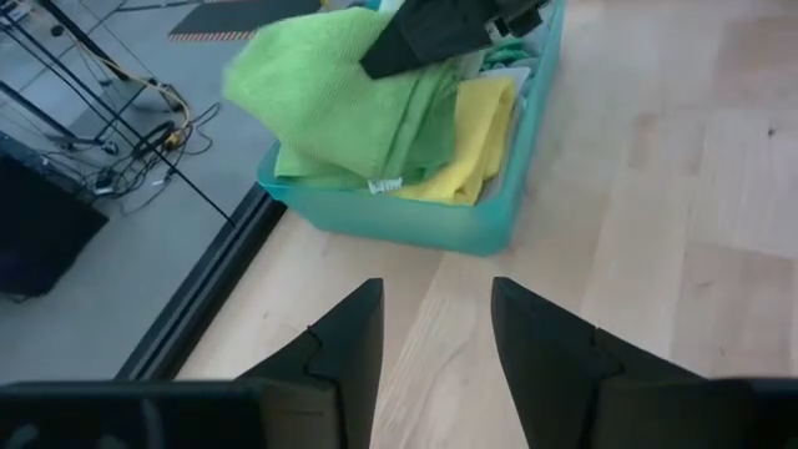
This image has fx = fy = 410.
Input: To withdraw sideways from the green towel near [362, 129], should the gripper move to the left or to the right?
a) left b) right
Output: b)
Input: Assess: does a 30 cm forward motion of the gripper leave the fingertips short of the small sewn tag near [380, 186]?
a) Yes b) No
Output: b)
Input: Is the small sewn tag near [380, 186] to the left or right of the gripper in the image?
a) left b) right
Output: a)
